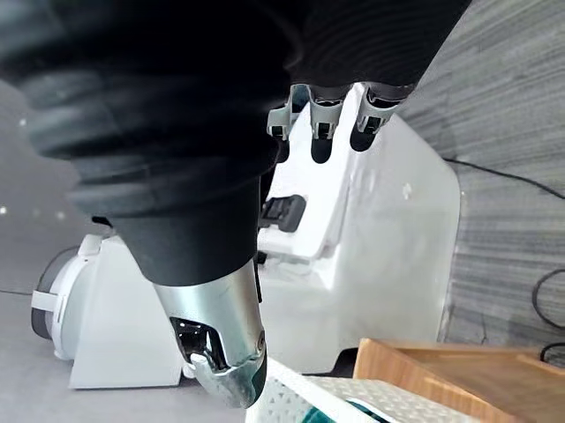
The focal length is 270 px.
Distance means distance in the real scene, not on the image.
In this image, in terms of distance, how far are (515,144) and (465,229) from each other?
0.22 m

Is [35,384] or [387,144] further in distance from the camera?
[387,144]

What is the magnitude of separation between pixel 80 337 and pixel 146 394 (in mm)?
121

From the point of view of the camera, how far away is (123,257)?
0.37 metres

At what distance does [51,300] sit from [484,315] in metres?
0.81

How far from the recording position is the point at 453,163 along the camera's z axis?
0.75 meters

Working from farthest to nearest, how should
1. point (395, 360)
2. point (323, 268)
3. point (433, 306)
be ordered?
point (433, 306) > point (323, 268) > point (395, 360)

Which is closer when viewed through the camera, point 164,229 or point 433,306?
point 164,229

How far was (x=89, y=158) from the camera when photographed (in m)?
0.04

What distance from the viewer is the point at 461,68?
2.597 feet

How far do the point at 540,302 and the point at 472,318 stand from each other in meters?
0.14

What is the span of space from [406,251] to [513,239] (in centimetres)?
23.2

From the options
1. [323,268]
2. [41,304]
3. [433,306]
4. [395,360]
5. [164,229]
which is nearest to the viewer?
[164,229]

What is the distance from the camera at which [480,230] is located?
0.65 metres

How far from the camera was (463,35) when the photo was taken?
0.81 meters

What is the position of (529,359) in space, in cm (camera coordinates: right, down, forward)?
(43.6, 24.0, 45.0)

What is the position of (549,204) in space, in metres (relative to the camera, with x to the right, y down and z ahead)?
(0.557, -0.034, 0.537)

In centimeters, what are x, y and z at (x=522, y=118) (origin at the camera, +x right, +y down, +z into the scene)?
(57.5, -23.9, 61.7)

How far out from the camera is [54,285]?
0.35 meters

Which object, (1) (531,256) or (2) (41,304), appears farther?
(1) (531,256)

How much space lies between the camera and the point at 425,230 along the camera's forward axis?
63.0cm

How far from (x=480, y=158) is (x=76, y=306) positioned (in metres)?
0.90

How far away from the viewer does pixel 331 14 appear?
52mm
